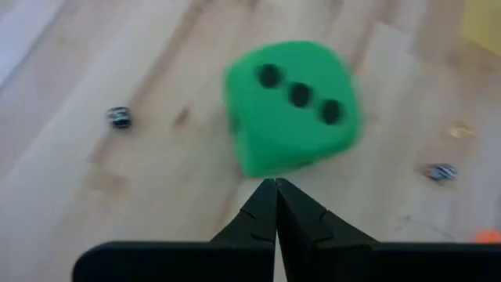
### Operator question: how far should I jog the arm left/right and up/down to center on the teal die?
(1) 1.3 cm right, then 2.3 cm up (2) 1.3 cm right, then 2.3 cm down
(1) 1.3 cm right, then 2.3 cm up

### By how much should the gripper move forward to bring its tips level with the teal die?
(1) 2.6 cm (2) 5.0 cm
(2) 5.0 cm

